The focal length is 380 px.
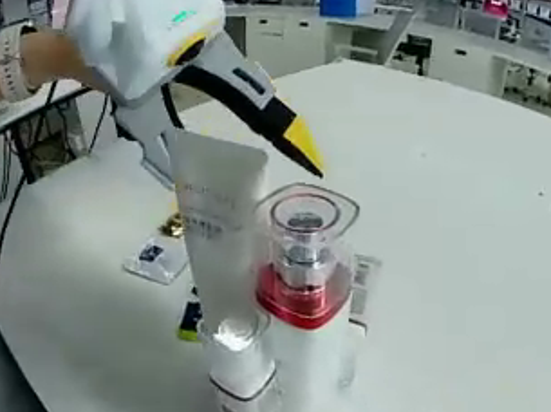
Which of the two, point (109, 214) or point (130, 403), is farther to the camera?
point (109, 214)

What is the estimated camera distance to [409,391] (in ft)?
0.799

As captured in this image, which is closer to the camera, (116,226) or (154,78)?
(154,78)

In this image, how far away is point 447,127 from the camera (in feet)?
2.260

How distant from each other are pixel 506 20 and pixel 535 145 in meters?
4.280

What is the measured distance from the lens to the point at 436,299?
321mm

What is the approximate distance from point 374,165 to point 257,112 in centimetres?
32.4

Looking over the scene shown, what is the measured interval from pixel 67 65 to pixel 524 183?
1.979ft

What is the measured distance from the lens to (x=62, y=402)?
239 millimetres

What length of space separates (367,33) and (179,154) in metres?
2.786

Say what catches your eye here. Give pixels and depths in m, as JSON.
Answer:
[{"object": "white pouch", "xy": [219, 212], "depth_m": 0.175}, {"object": "small tube", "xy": [242, 374], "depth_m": 0.162}, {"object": "red-banded bottle", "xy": [306, 293], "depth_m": 0.160}]

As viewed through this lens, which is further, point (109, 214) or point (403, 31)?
point (403, 31)

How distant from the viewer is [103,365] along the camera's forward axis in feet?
0.887

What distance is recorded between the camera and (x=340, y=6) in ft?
8.570

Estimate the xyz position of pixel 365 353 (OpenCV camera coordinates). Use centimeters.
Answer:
(7.0, 11.5, 27.7)

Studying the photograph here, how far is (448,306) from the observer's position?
12.28 inches

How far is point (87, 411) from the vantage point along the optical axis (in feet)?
0.767

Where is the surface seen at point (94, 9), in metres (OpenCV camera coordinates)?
(-0.089, -0.099, 0.156)
